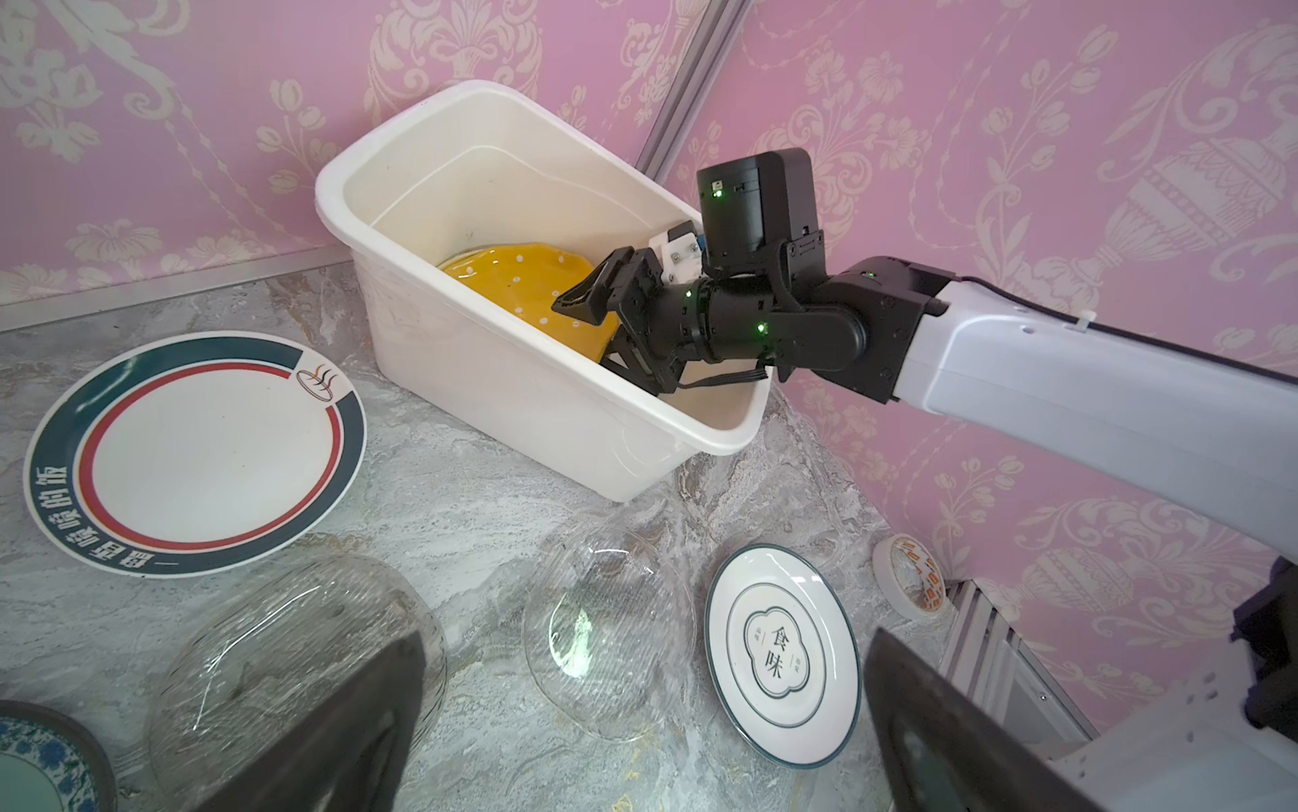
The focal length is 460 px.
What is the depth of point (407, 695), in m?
0.089
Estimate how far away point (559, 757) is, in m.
0.337
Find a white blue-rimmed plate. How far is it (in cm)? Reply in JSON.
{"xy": [196, 452], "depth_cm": 33.4}
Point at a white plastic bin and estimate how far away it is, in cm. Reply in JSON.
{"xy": [475, 173], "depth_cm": 43.7}
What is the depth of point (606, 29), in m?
0.494
